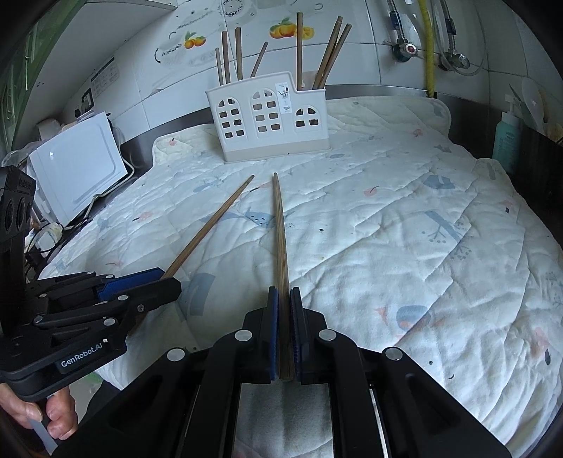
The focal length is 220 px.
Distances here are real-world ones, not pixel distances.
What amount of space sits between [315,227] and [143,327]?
15.6 cm

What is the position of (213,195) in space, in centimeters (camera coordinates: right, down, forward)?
(-8.7, -5.7, 26.8)

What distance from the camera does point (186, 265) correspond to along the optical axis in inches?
6.75

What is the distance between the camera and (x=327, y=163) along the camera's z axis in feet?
0.947

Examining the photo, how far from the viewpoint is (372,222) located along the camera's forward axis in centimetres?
16.9

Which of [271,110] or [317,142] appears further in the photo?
[317,142]

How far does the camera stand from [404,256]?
134 millimetres

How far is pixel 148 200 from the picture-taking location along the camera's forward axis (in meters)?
0.314

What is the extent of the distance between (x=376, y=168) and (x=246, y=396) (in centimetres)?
27.6

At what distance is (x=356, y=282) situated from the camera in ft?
0.418

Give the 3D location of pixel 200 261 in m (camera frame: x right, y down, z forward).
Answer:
(-0.067, 0.018, 0.171)

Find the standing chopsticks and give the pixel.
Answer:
[299,49]

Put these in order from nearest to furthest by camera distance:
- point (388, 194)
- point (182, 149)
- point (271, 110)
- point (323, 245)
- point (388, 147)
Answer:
point (323, 245) → point (388, 194) → point (271, 110) → point (388, 147) → point (182, 149)

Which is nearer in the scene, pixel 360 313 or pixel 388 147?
pixel 360 313

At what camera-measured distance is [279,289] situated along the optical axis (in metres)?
0.132

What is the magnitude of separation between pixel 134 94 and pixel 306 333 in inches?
30.71

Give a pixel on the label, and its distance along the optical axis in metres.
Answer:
(285, 94), 0.278 metres

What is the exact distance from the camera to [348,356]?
66 millimetres

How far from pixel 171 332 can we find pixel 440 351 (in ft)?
0.517
